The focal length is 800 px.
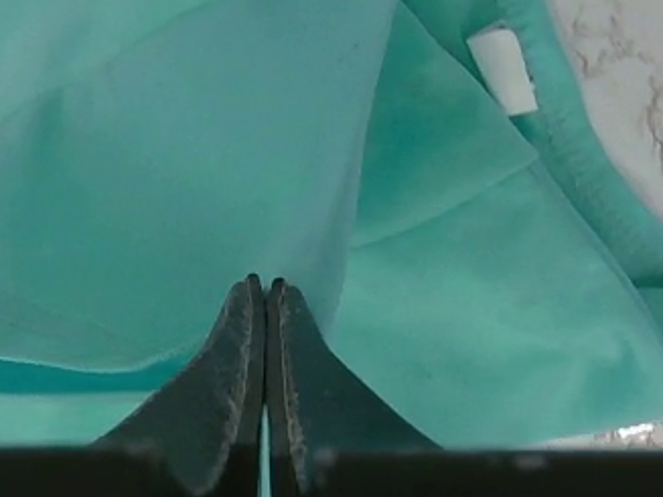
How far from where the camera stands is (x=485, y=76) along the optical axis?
0.776ft

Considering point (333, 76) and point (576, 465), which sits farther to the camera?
point (333, 76)

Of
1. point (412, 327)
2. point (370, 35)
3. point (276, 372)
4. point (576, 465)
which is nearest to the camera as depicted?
point (576, 465)

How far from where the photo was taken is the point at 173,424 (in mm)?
84

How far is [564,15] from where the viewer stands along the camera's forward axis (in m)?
0.239

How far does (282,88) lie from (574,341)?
0.114m

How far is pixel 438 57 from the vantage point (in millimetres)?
237

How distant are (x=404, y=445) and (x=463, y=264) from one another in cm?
16.9

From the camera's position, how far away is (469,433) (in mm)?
258

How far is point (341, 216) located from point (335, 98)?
0.123ft

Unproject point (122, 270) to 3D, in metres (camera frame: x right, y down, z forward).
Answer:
(-0.063, 0.007, 0.237)

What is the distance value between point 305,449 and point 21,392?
0.175 m

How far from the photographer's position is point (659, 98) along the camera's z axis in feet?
0.785

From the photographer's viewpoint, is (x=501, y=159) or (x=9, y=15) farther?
(x=9, y=15)

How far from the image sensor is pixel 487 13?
0.237m

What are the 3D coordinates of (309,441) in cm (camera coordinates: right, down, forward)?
(-0.2, 1.9, 7.9)

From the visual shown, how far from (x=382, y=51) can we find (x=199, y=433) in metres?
0.169

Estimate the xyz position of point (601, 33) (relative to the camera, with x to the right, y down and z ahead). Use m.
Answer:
(0.081, -0.065, 0.239)

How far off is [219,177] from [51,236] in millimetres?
56

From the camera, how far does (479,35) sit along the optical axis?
0.235m

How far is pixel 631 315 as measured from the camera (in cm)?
23.4

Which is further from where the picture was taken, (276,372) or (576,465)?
(276,372)

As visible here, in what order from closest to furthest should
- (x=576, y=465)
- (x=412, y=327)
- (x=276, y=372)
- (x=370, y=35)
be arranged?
(x=576, y=465)
(x=276, y=372)
(x=370, y=35)
(x=412, y=327)
